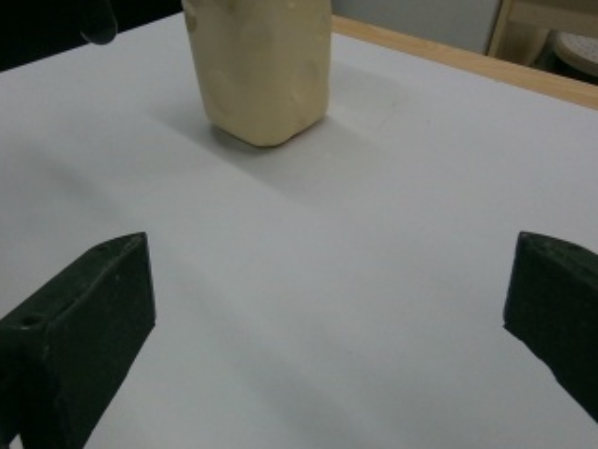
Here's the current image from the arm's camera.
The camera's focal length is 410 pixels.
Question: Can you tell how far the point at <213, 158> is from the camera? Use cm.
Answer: 30.4

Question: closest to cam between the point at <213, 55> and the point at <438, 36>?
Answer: point at <213, 55>

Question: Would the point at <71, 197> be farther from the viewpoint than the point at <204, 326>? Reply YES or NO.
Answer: YES

